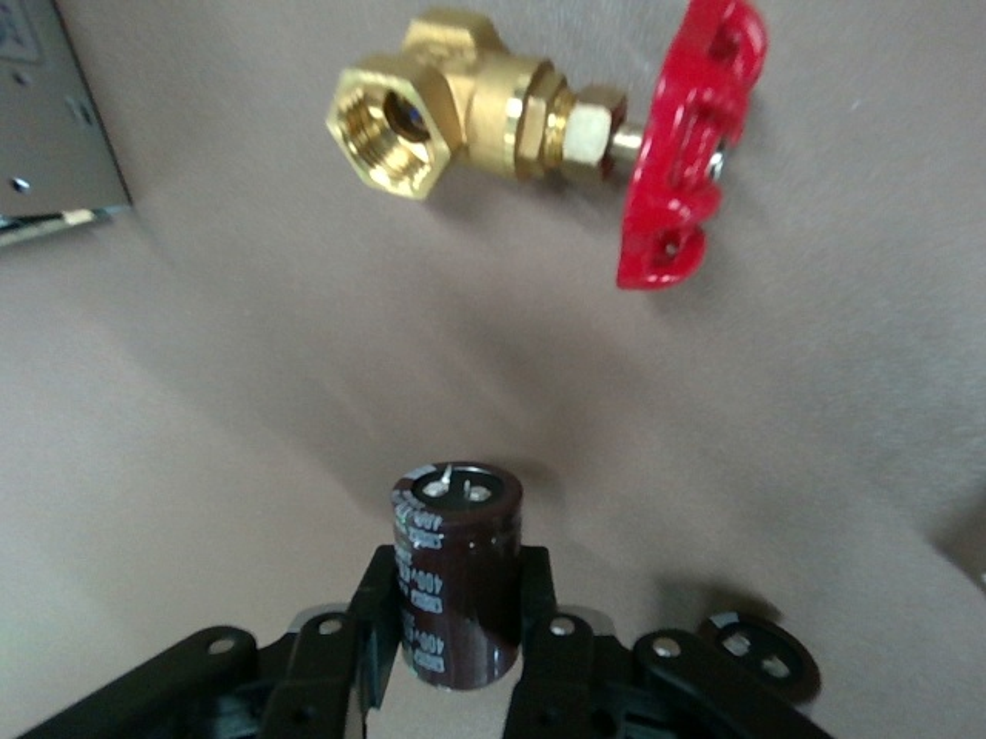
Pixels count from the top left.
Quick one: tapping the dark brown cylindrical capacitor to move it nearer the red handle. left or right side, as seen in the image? left
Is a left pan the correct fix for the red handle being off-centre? no
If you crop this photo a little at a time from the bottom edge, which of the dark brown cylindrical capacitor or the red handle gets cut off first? the dark brown cylindrical capacitor
